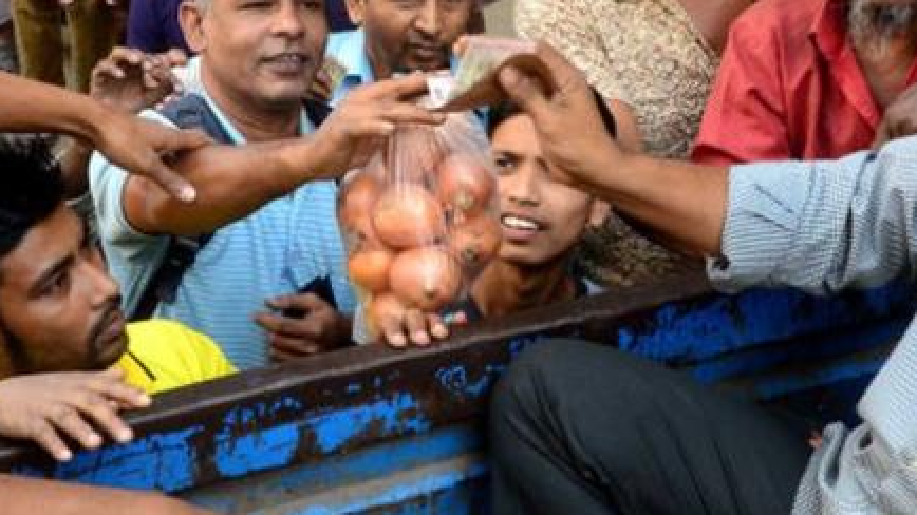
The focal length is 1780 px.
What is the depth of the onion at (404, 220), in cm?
268.8
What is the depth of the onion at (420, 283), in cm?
261.1
